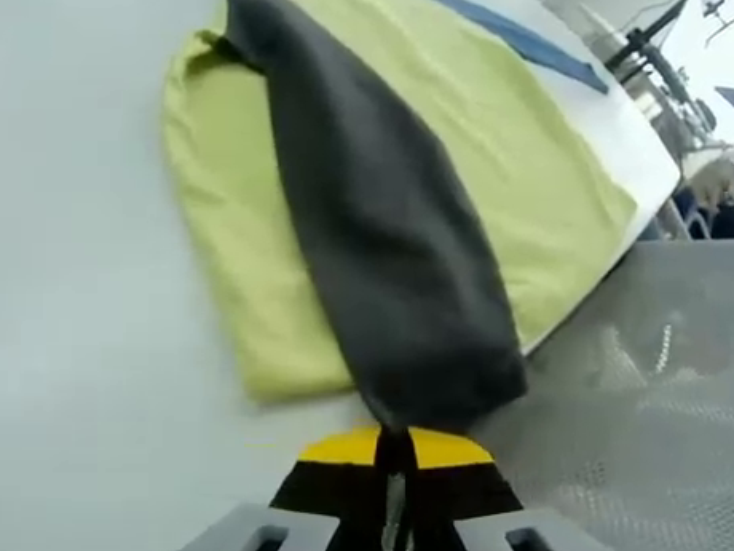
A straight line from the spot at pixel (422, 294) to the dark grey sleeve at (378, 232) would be 3 cm long.
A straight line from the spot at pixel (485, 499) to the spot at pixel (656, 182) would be 54 cm long.
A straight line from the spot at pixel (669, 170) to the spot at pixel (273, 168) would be 70 cm long.
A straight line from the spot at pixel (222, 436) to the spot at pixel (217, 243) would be 7 cm long.
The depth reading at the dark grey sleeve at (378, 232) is 14 cm.
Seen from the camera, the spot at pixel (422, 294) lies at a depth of 14 cm.
